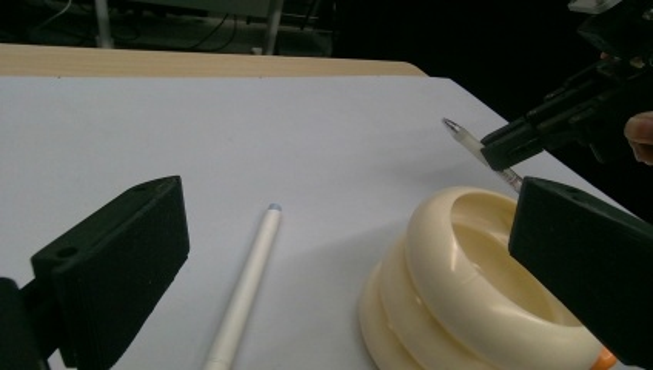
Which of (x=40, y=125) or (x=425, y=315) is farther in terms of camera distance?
(x=40, y=125)

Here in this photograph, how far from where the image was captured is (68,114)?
0.267m

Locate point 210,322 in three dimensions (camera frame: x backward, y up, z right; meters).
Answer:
(-0.189, -0.078, -0.066)

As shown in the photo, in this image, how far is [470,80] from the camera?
100.4cm

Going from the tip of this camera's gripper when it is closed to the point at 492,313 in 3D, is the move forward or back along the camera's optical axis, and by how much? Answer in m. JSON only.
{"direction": "forward", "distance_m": 0.025}

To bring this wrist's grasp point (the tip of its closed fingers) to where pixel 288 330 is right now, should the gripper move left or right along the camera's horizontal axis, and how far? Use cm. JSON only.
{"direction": "left", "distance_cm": 3.3}

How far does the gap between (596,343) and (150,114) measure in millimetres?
339

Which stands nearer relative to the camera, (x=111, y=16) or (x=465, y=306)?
(x=465, y=306)

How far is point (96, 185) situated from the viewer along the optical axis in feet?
0.751

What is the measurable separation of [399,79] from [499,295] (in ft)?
1.516

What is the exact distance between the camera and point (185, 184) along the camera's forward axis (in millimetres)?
255

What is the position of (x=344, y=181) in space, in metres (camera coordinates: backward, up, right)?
(-0.317, 0.004, 0.017)

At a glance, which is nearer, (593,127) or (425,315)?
(425,315)

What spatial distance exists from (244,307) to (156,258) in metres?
0.133

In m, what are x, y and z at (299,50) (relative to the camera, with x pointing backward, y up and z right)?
(-2.087, 0.844, -0.169)

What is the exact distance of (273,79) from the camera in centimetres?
41.3

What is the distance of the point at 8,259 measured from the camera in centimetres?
17.9

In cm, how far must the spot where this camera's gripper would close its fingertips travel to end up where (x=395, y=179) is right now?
24.0

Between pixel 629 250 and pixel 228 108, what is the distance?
0.331 metres

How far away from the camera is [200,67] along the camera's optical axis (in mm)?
420

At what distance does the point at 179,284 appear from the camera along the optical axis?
199 millimetres

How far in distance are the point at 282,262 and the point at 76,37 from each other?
1747 mm

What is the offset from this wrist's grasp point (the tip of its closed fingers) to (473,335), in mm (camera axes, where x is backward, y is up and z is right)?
(-28, -61, 52)

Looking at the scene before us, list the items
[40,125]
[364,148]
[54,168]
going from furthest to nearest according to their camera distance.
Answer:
[364,148] > [40,125] > [54,168]

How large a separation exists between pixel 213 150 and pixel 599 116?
0.287 metres

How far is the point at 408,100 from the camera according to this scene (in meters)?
0.493

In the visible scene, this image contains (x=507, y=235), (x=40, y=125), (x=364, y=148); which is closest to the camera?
(x=507, y=235)
